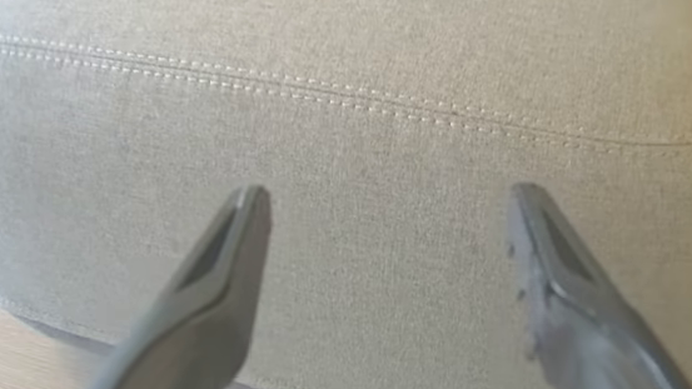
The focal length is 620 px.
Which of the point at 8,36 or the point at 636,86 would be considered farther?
the point at 8,36

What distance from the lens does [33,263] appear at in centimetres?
44.4

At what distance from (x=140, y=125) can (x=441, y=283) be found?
185 mm

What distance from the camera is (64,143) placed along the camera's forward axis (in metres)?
0.372

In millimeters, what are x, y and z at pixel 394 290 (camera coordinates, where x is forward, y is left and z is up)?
(335, -26, -51)

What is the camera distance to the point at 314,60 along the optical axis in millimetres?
327

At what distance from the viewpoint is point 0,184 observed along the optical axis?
0.407 meters

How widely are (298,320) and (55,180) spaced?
16.8 centimetres

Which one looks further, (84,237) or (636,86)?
(84,237)

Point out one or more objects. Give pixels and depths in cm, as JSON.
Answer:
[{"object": "seat", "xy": [359, 10], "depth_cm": 34.9}]

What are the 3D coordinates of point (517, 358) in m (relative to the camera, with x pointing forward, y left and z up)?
(0.327, -0.090, -0.086)

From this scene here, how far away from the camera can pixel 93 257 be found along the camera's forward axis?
1.363 ft

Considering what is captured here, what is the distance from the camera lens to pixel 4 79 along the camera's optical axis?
37.4 cm

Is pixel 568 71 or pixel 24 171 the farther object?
pixel 24 171

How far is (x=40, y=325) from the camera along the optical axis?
1.720 feet

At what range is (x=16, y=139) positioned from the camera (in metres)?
0.384

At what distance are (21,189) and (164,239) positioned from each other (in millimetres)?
101

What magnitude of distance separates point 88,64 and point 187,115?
6.9 centimetres
